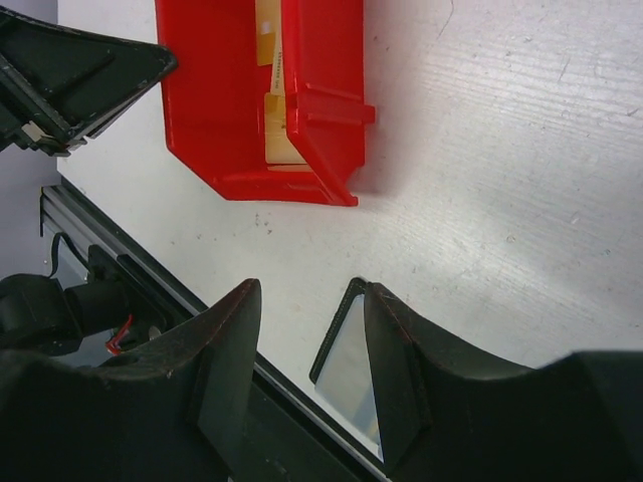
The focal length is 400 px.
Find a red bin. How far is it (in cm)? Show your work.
Location: (217, 89)
Opposite edges: (164, 102), (364, 102)
Size in the image = 364 - 164 = 200 px
True size ≈ 13.0 cm
Distance from the camera = focal length × true size / size in the image = 400 × 13.0 / 200 = 26.0 cm
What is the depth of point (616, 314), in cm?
18.9
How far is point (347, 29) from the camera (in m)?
0.227
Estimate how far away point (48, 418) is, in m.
0.037
